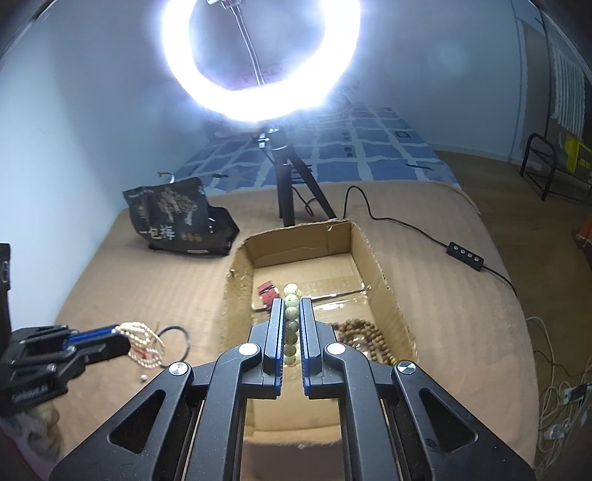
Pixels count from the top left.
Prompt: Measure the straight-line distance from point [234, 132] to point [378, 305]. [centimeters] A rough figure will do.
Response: 104 centimeters.

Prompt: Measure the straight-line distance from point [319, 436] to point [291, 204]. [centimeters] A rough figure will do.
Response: 29 centimeters.

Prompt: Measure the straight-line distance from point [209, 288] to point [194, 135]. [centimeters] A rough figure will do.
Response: 91 centimeters.

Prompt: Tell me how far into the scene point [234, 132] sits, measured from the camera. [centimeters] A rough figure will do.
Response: 99 centimeters.

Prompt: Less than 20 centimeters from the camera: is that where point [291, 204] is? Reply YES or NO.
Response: NO.

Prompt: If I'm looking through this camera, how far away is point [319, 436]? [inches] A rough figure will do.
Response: 6 inches.

